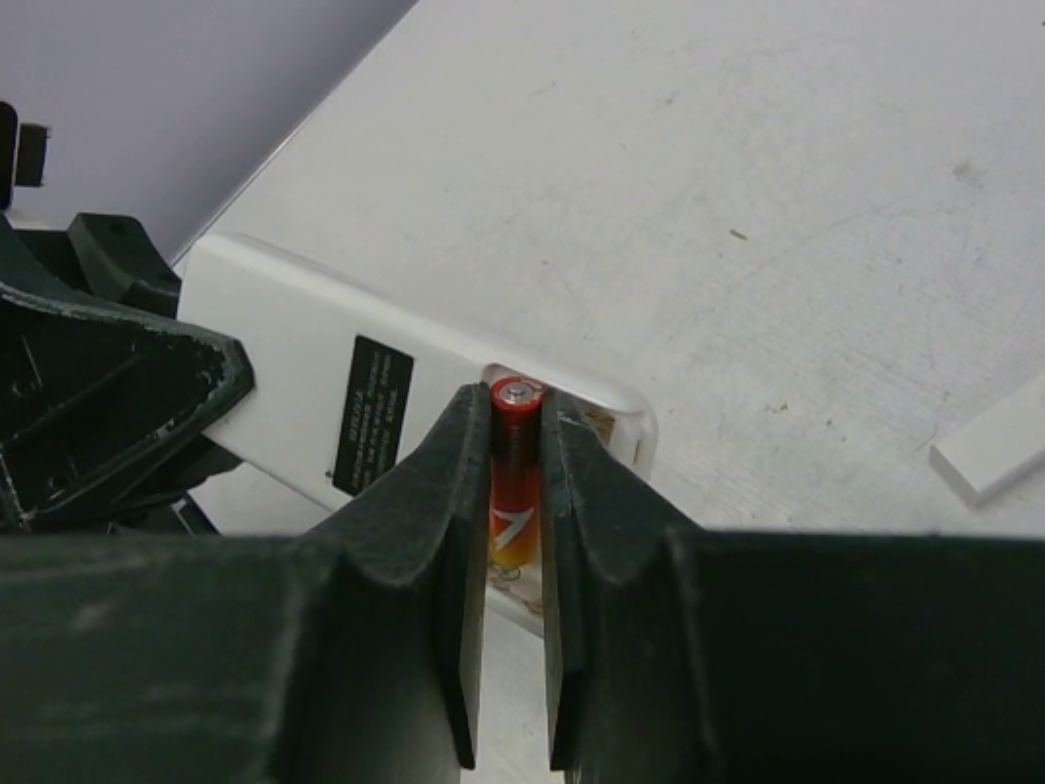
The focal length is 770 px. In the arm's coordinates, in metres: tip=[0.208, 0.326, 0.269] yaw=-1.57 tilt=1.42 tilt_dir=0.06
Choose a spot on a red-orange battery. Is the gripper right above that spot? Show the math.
Red-orange battery: pixel (515, 394)
Going straight down, the gripper lands at: (515, 409)
Error right in the picture: about 0.003 m
Error up in the picture: about -0.001 m
Picture right, in the arm's axes = (cos(yaw), sin(yaw)) = (cos(-1.57), sin(-1.57)) = (0.001, -1.000)
Picture up, in the arm's axes = (-sin(yaw), cos(yaw)) = (1.000, 0.001)
Move = error right * picture right + error up * picture up = 0.003 * (0.001, -1.000) + (-0.001) * (1.000, 0.001) = (-0.001, -0.003) m
Target = tip + move = (0.208, 0.326) + (-0.001, -0.003) = (0.207, 0.323) m
Distance to move = sqrt((-0.001)^2 + (-0.003)^2) = 0.003 m
Lined up (within 0.02 m)? 0.003 < 0.02, so yes
